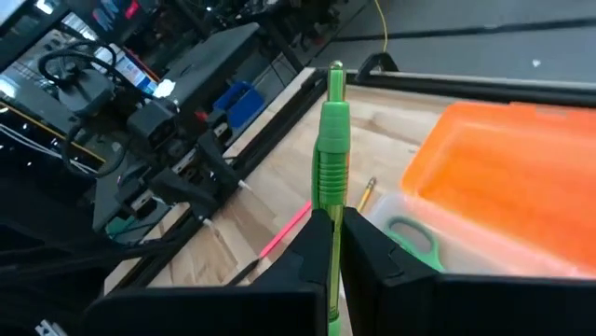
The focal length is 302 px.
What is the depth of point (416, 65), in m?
2.12
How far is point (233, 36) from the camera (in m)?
1.08
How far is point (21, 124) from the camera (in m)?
2.82
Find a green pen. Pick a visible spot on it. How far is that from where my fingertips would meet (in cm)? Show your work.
Where the fingertips would meet: pixel (332, 220), depth ~ 10.9 cm
Green pen: pixel (333, 121), depth ~ 9.6 cm
Forward = object depth - fingertip depth = 9.6 - 10.9 = -1.3 cm
Right of the fingertips ~ -0.1 cm
Down from the fingertips ~ -3.4 cm
Total distance = sqrt(forward**2 + right**2 + down**2) = sqrt((-1.3)**2 + (-0.1)**2 + (-3.4)**2) = 3.6 cm
